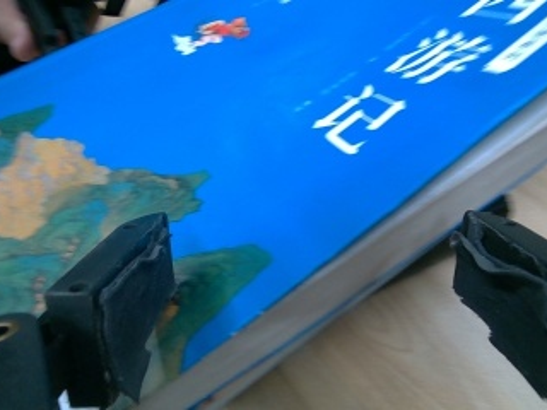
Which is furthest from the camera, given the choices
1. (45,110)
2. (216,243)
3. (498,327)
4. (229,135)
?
(45,110)

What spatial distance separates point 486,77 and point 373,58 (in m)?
0.046

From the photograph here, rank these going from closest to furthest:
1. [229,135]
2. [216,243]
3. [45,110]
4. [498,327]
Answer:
[498,327] < [216,243] < [229,135] < [45,110]

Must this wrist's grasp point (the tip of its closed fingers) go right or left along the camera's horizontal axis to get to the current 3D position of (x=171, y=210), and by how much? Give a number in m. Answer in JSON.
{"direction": "left", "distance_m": 0.046}

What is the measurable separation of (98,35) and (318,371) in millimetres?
208

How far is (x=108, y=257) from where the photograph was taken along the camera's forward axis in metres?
0.071

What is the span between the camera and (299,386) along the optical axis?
0.178 meters

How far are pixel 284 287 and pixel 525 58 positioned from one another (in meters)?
0.129

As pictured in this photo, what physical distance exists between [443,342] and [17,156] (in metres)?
0.207

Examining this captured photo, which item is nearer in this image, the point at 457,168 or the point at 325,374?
the point at 457,168

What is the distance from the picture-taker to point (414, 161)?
0.126 meters

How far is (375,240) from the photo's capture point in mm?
119

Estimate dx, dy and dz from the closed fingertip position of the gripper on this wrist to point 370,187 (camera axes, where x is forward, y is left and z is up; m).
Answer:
(0.012, -0.021, 0.012)

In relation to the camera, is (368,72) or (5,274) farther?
(368,72)

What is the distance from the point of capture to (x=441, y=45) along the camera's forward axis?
0.512ft

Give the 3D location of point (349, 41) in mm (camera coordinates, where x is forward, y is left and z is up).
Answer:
(168, -35, 75)

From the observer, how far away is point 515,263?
2.94 inches

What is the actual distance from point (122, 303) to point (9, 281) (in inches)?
3.09

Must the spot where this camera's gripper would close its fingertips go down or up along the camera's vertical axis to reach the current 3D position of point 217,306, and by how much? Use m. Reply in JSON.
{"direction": "down", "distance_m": 0.023}

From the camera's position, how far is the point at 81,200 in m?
0.137

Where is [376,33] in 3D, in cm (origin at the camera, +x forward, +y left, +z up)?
(16.9, -4.8, 7.9)

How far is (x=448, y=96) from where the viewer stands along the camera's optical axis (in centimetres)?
13.9

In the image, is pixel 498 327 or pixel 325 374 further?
pixel 325 374

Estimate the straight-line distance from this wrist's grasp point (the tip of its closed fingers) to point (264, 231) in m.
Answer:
0.018

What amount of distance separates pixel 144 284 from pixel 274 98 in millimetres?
103

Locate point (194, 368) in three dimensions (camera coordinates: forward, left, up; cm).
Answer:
(9.4, 2.0, -4.1)

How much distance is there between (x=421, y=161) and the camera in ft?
0.413
